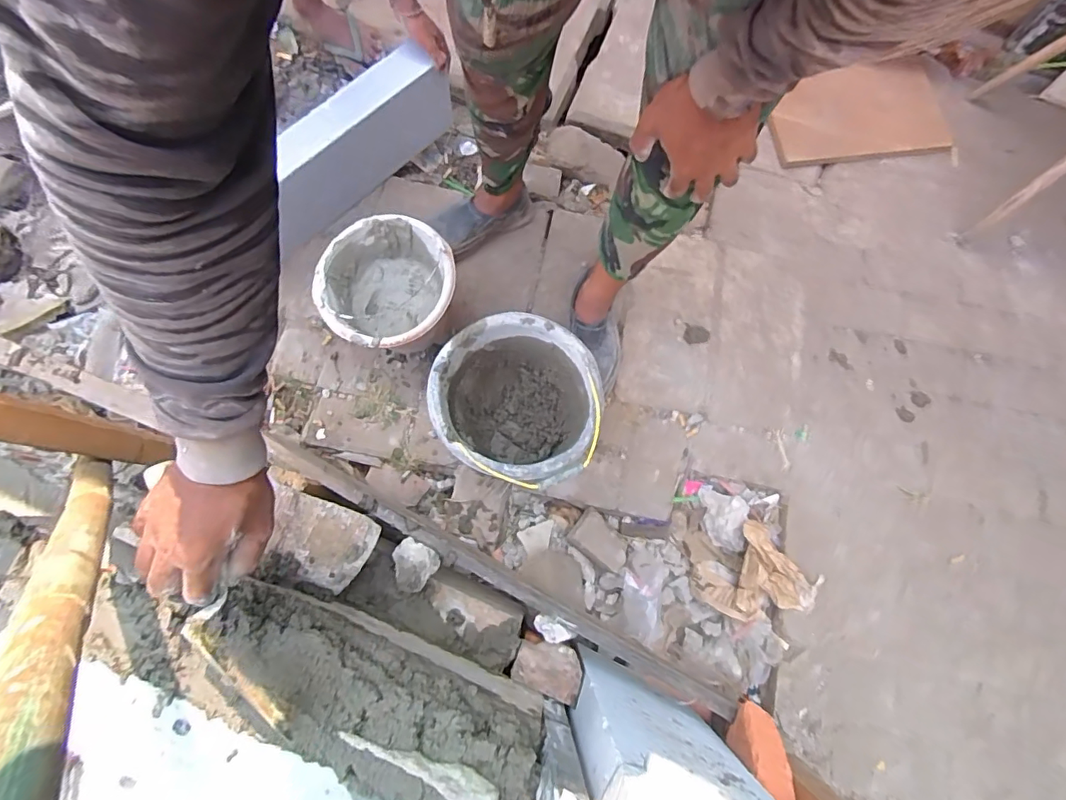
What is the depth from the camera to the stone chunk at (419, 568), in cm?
74.8
